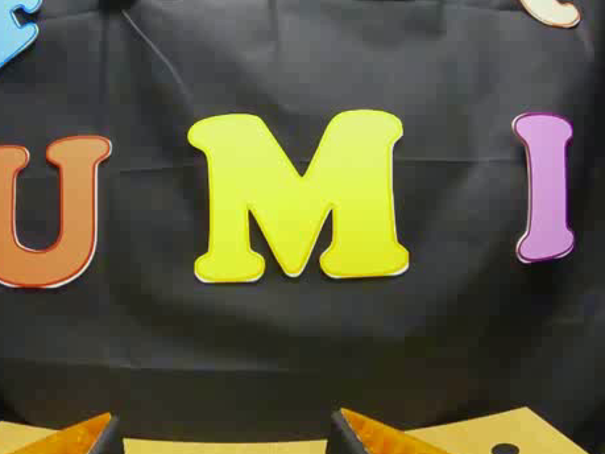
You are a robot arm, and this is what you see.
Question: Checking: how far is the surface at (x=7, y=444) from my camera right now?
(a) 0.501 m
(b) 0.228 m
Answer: (a)

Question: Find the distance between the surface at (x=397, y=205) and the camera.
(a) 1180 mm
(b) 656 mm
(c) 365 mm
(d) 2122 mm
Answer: (b)

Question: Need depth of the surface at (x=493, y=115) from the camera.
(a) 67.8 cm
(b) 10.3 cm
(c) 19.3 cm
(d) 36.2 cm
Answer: (a)

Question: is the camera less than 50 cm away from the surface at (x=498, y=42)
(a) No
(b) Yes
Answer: (a)

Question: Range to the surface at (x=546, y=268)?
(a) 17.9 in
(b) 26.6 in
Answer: (b)

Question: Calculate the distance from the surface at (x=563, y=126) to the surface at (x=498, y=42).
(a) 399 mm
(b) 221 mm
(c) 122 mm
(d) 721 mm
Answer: (b)

